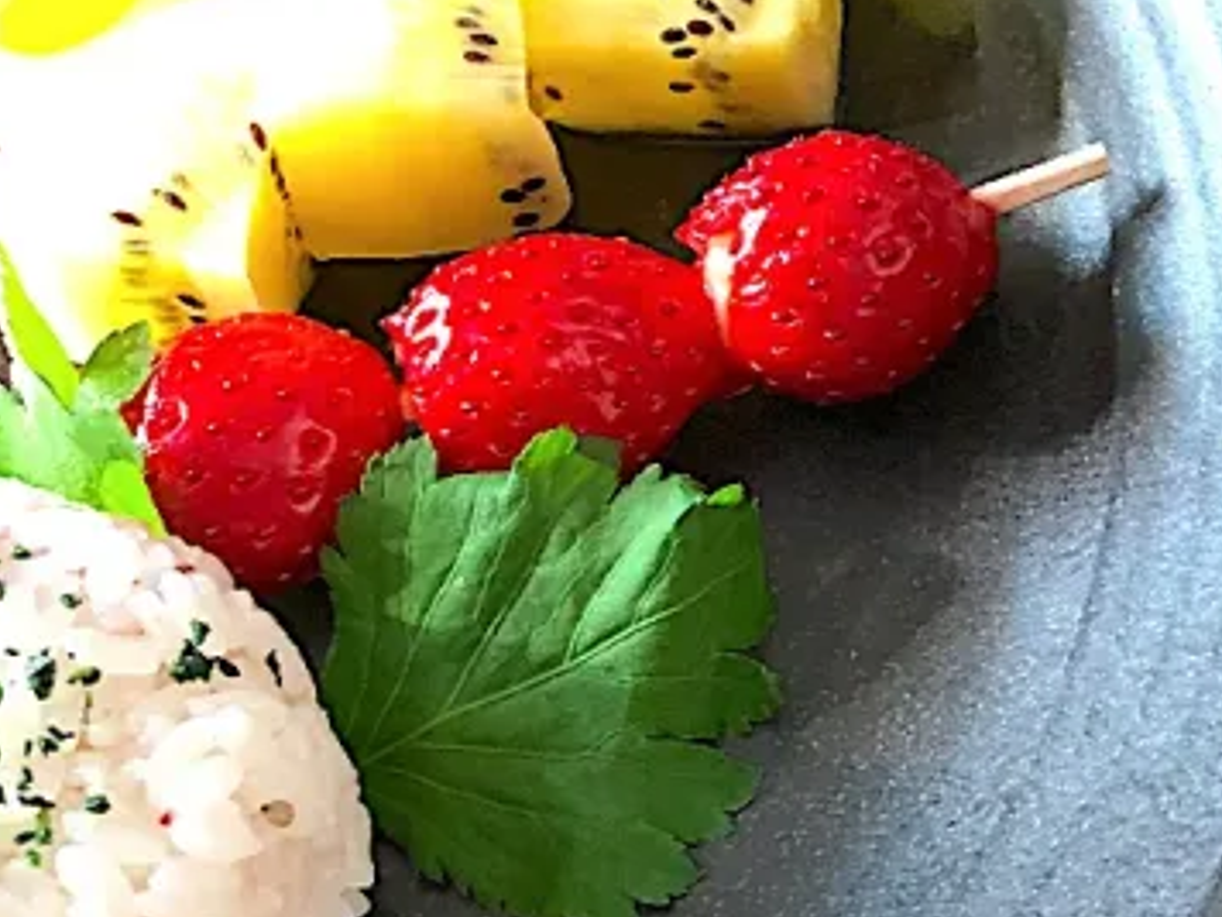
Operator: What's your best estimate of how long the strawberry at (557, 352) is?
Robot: Around 31 mm, longest side.
